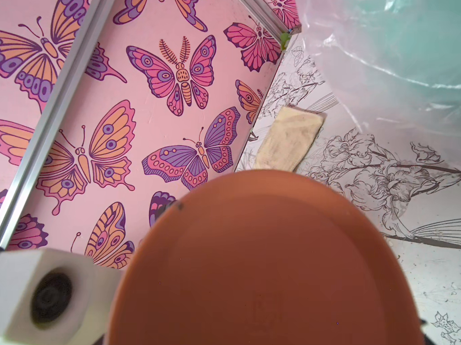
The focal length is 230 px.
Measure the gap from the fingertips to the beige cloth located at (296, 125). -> 43.0cm
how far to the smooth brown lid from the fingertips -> 3.7cm
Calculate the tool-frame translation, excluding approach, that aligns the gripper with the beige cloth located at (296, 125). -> 7.4cm to the right; 4.0cm down
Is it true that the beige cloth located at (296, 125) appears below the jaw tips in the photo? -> no
